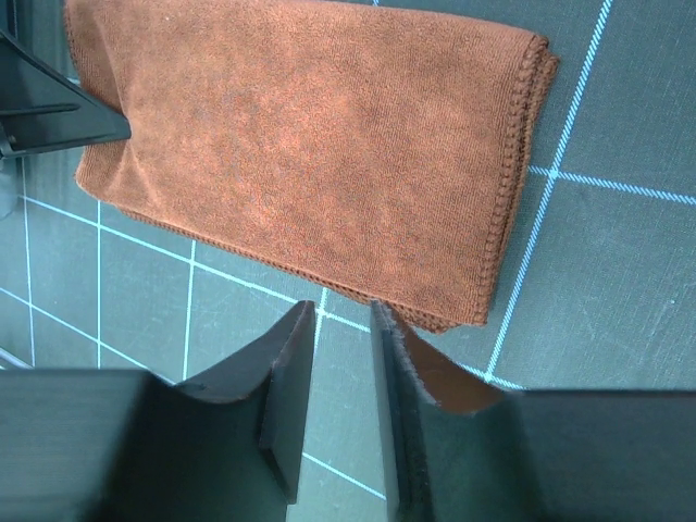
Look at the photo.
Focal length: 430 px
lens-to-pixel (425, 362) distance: 9 cm
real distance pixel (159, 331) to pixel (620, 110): 33 cm
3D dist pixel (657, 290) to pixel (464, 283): 8 cm
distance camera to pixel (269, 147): 24 cm
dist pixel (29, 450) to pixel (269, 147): 23 cm
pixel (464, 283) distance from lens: 21 cm
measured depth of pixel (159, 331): 34 cm
